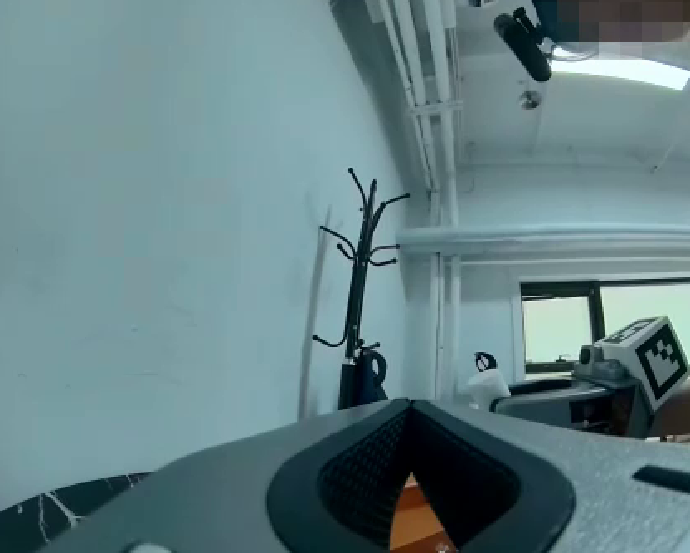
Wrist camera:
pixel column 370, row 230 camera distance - 1.01 meters
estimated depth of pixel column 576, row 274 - 1.84 meters
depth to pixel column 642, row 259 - 1.41 meters
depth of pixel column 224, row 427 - 0.61 meters
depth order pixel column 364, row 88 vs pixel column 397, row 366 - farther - Pixel column 397, row 366
